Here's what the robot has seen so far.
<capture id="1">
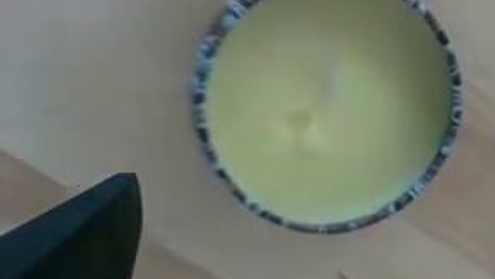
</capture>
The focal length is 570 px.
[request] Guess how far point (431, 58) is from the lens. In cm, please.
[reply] 12.4 centimetres
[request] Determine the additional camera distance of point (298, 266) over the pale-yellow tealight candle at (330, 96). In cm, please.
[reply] 3.8 centimetres
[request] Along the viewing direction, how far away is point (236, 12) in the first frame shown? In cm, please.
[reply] 11.8 centimetres
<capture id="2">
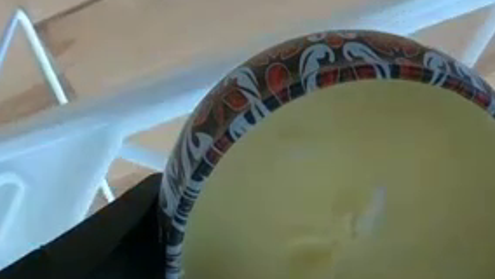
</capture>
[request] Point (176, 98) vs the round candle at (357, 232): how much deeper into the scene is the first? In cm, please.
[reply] 3.9 centimetres
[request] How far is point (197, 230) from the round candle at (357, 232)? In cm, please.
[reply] 2.4 centimetres
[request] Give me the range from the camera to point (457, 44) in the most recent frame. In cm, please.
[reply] 30.4 centimetres
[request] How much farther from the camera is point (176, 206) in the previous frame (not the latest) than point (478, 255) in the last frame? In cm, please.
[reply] 7.8 centimetres
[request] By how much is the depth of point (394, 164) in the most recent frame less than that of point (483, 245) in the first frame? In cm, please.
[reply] 8.6 centimetres
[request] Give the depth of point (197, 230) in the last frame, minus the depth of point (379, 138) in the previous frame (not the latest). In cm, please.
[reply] -5.1 centimetres
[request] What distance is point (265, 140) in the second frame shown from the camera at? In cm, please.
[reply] 7.8 centimetres
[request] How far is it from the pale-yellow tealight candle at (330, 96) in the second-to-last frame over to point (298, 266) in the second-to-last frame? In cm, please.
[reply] 6.1 centimetres
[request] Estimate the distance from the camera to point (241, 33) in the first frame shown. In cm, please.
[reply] 11.9 centimetres
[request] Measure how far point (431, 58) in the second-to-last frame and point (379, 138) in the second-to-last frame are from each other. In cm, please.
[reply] 2.2 centimetres
